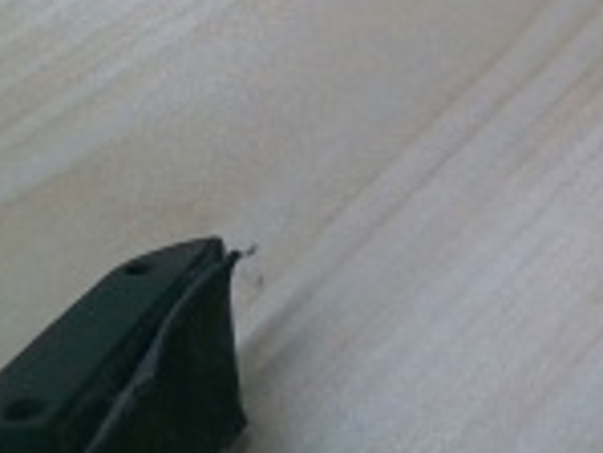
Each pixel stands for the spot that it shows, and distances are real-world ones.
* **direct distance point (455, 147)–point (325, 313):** 3.0 cm
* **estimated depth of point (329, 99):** 12.9 cm
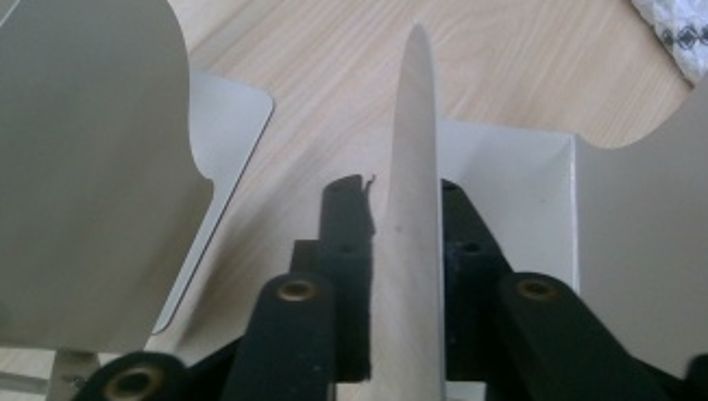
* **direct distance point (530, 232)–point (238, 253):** 14.4 cm
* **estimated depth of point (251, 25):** 27.4 cm
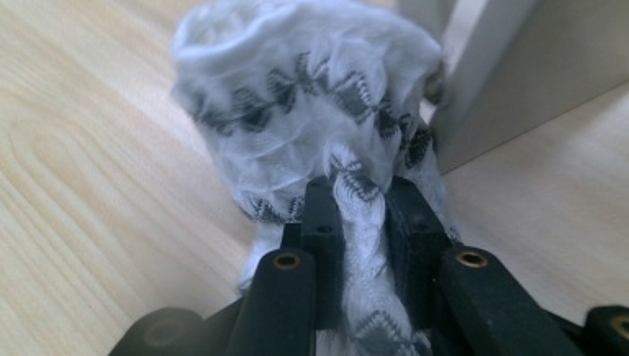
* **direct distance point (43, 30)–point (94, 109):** 5.8 cm
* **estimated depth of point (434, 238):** 7.4 cm
